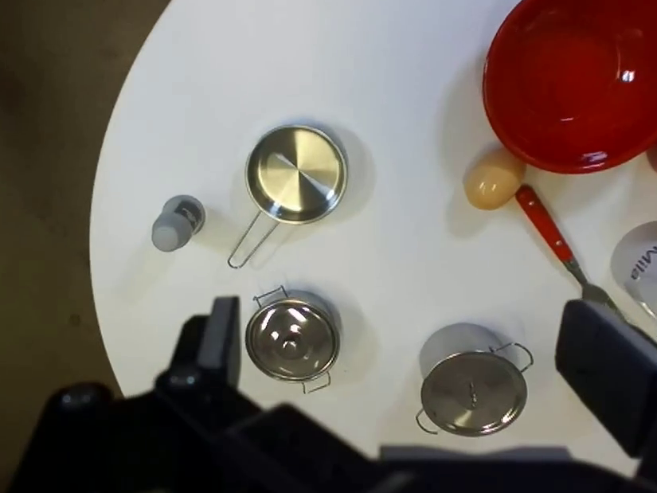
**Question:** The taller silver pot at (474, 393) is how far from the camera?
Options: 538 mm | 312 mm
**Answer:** 538 mm

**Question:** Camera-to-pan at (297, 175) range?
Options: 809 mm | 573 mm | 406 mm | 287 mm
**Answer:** 573 mm

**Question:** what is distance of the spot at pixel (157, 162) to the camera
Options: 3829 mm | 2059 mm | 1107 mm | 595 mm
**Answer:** 595 mm

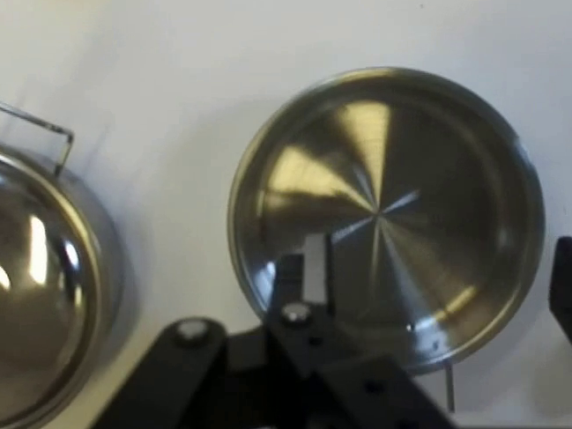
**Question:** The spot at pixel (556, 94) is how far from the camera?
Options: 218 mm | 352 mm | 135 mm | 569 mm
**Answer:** 218 mm

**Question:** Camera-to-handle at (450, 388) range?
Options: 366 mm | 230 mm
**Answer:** 230 mm

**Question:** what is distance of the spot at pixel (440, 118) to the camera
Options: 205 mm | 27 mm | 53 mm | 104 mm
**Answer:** 205 mm

